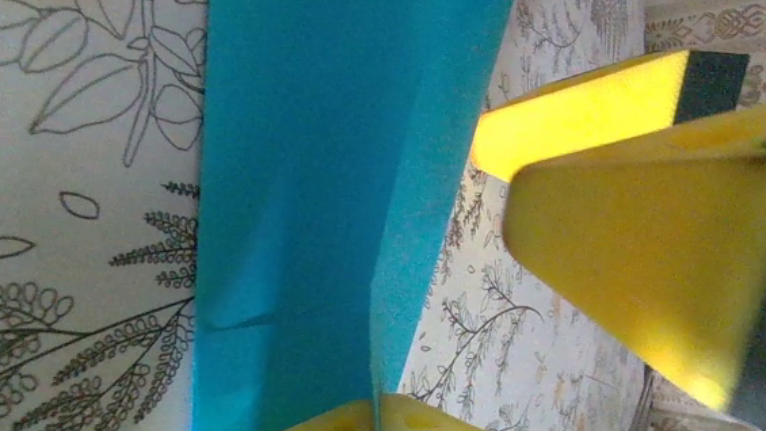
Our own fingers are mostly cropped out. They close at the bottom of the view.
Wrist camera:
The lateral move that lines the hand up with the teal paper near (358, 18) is 5 mm left.
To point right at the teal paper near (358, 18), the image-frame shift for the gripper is up.
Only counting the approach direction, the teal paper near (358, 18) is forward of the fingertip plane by 56 mm.
